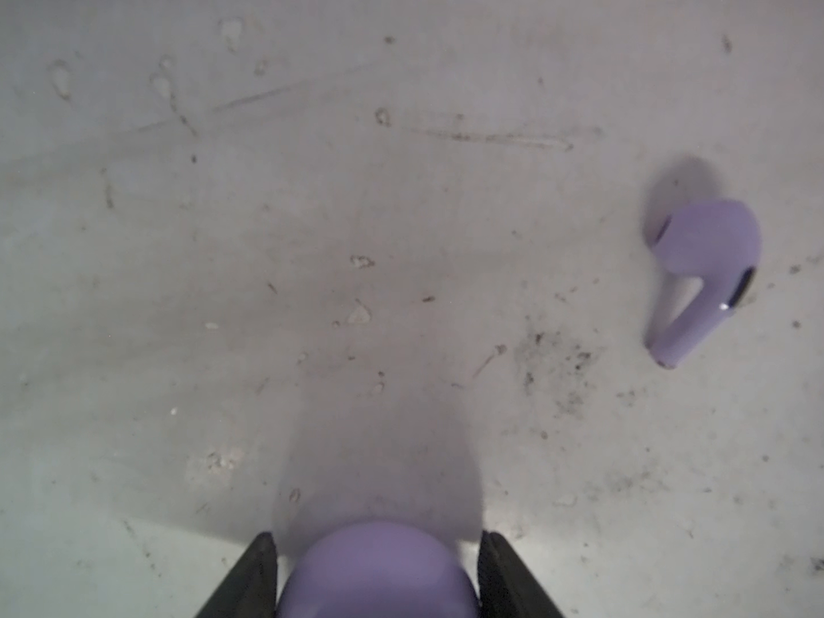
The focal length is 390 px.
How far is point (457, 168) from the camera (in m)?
0.078
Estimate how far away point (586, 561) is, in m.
0.104
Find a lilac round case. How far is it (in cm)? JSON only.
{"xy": [377, 610], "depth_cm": 8.0}
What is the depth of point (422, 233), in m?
0.081
